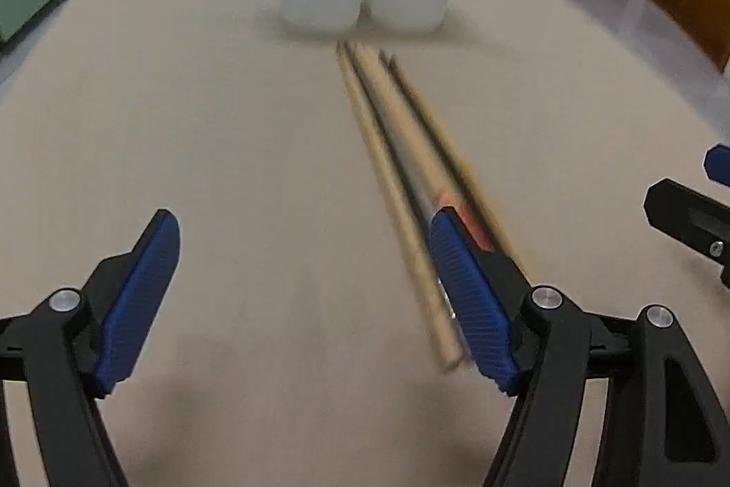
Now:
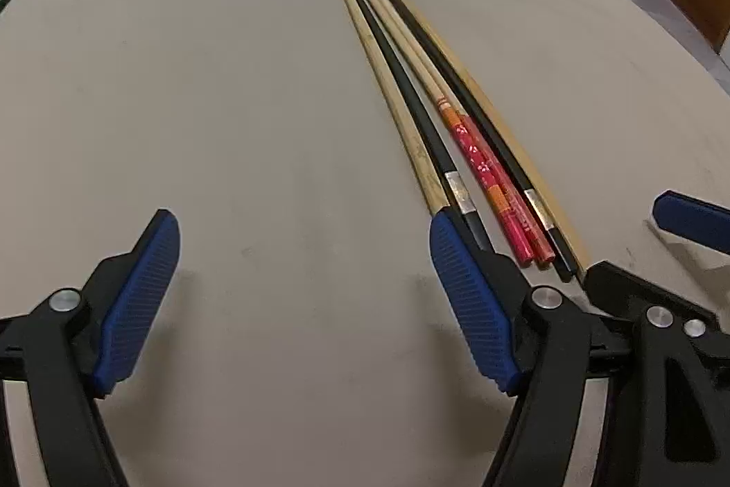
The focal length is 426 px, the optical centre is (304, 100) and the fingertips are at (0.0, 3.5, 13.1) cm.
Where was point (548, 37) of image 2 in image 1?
[546, 105]
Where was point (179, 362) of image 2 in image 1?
[182, 410]
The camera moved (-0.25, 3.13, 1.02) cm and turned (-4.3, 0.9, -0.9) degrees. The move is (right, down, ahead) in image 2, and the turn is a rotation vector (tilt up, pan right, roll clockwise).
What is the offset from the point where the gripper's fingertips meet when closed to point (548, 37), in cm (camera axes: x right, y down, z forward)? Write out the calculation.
Match in image 1: (546, 105)
Lens distortion: too large to triangulate
Depth by eye: about 26.2 cm
Right of the camera: about 17.1 cm
Down from the camera: about -4.4 cm
Offset = (right, down, depth) - fingertips = (17.1, -4.4, 26.2) - (0.0, 3.5, 13.1) = (17.1, -7.9, 13.1) cm
Would closing now pinch that exact spot? no
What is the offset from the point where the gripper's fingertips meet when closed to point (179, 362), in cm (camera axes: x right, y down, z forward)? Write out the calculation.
Match in image 1: (182, 410)
Lens distortion: too large to triangulate
Depth by eye: about 11.1 cm
Right of the camera: about -3.9 cm
Down from the camera: about 8.2 cm
Offset = (right, down, depth) - fingertips = (-3.9, 8.2, 11.1) - (0.0, 3.5, 13.1) = (-3.9, 4.7, -2.0) cm
Would closing now pinch that exact spot? no
